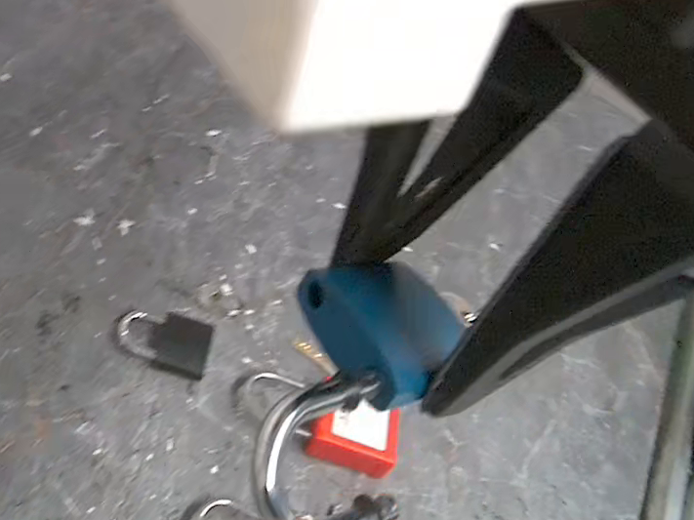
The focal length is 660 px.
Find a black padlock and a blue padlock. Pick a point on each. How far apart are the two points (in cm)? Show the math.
Black padlock: pixel (179, 340), depth ≈ 36.1 cm
Blue padlock: pixel (381, 319), depth ≈ 15.5 cm
Gap in the image plane ≈ 8.1 cm
Depth gap = 36.1 − 15.5 = 20.6 cm
Distance = √(gap in the image plane² + depth gap²) = √(8.1² + 20.6²) = 22.1 cm
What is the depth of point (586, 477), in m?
0.404
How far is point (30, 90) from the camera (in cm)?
45.0
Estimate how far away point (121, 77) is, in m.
0.487
